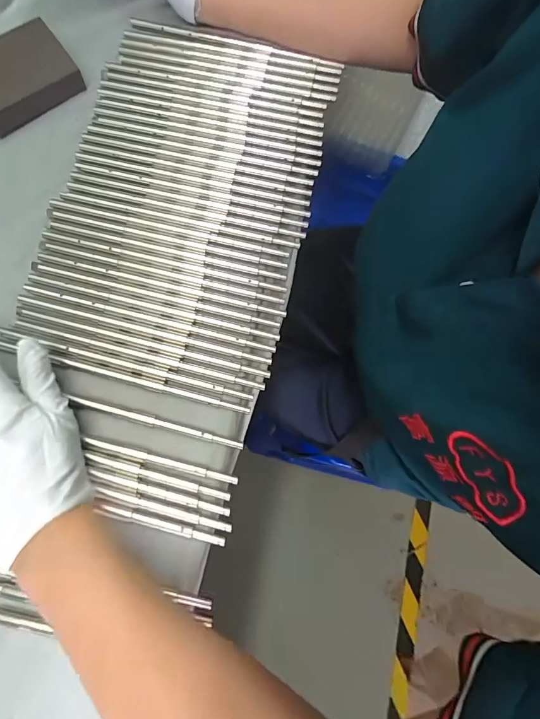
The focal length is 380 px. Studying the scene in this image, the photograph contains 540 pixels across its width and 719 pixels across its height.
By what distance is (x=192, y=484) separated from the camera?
288 mm

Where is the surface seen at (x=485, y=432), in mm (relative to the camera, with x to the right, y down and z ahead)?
(101, 33, 208)

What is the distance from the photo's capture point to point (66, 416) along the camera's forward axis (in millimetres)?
258

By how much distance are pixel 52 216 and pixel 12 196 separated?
5.2 centimetres

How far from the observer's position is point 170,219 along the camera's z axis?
0.997 feet

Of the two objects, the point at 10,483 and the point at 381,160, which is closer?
the point at 10,483

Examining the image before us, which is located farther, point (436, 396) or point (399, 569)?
point (399, 569)

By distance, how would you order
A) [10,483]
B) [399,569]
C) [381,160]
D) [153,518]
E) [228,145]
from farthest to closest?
[399,569] → [381,160] → [228,145] → [153,518] → [10,483]

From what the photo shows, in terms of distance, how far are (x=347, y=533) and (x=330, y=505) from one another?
7.2cm

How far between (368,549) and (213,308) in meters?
0.939

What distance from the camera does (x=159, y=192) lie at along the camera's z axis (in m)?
0.304

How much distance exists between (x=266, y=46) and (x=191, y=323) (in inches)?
10.65

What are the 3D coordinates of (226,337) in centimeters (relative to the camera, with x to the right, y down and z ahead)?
(-3.9, -2.0, 30.1)

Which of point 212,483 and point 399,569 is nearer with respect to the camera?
point 212,483

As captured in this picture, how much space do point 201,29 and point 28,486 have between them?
0.414m

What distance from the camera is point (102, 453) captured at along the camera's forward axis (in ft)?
0.926

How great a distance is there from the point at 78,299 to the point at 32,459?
5.02 inches

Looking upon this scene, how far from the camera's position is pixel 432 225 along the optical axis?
0.240 metres

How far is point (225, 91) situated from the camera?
0.318m

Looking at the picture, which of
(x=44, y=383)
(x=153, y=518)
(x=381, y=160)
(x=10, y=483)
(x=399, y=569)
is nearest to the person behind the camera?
(x=10, y=483)

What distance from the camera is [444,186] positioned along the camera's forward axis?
0.755 ft

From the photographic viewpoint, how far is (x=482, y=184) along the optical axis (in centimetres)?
21.1

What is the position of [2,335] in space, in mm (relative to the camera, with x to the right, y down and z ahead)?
(-221, -20, 283)
